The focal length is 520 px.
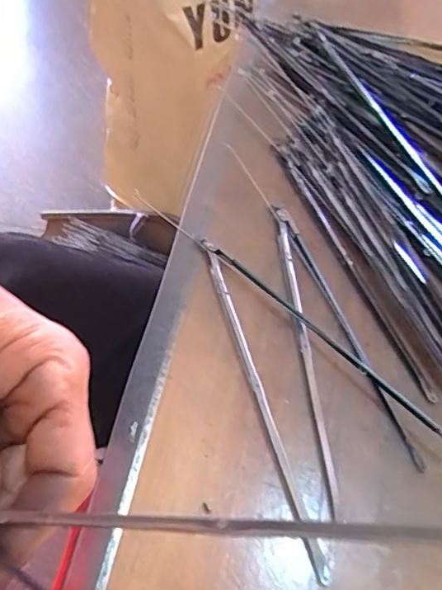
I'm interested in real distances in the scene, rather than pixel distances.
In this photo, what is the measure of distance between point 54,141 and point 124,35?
52.5 centimetres

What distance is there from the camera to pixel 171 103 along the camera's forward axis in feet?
2.972

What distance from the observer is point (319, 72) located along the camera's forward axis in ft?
1.278

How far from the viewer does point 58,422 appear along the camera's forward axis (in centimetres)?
16.7

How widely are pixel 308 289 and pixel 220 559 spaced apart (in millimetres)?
150

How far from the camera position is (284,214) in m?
0.319

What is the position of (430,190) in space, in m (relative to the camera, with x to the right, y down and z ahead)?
(0.123, -0.056, 0.337)

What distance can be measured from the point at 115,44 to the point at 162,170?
0.679 ft

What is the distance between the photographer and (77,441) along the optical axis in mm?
168

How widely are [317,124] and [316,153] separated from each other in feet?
0.075

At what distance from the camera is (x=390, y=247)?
1.010 ft

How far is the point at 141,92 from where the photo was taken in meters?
0.934

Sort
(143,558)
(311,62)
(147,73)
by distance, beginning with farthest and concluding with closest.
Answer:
(147,73), (311,62), (143,558)

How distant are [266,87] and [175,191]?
65.7 centimetres

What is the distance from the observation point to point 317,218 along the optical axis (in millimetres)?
324

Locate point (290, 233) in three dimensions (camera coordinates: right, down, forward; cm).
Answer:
(3.8, -3.0, 31.2)

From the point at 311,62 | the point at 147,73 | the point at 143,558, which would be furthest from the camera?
the point at 147,73

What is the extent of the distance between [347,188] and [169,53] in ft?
1.982

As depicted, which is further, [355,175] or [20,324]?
[355,175]

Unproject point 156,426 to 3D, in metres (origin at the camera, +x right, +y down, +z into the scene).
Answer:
(-0.031, 0.063, 0.235)

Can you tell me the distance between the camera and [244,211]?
324mm

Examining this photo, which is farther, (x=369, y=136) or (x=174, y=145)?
(x=174, y=145)

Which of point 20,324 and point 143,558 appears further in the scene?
point 143,558
